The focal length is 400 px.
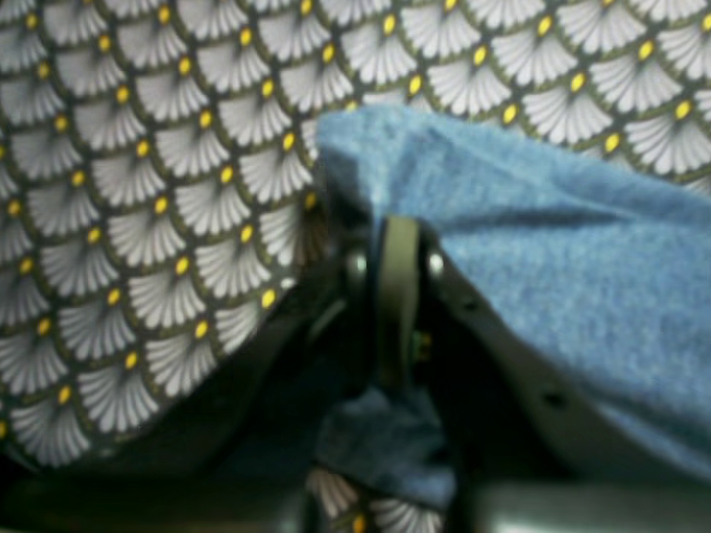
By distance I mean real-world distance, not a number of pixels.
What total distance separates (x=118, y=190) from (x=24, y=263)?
0.159 feet

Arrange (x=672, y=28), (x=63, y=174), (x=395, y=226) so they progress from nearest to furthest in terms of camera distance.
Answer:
(x=395, y=226)
(x=672, y=28)
(x=63, y=174)

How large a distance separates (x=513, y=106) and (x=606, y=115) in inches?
1.37

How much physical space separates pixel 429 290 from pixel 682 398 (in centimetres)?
8.5

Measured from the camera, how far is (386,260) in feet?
0.332

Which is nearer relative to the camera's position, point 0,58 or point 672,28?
point 672,28

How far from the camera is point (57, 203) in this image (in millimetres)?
175

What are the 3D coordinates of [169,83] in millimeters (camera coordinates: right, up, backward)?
(-79, 78, -178)

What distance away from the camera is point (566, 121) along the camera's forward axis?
14.8 centimetres

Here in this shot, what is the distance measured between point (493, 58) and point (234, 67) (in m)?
0.108

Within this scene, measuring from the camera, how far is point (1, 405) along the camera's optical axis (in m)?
0.162

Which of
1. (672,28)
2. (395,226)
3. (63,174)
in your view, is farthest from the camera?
(63,174)

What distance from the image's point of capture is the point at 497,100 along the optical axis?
0.154 meters

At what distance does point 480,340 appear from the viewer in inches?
2.92

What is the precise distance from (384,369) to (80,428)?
0.126 metres

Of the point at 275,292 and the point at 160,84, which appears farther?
the point at 160,84

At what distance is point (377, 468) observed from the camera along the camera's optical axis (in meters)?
0.130

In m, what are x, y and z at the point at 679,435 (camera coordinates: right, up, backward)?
(0.096, -0.050, -0.111)

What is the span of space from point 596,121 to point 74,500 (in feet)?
0.582

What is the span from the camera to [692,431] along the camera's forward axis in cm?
10.9

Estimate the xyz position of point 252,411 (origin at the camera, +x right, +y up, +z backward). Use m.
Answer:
(-0.016, -0.022, -0.062)

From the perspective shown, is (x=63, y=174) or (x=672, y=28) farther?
(x=63, y=174)

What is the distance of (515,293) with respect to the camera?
0.402 feet
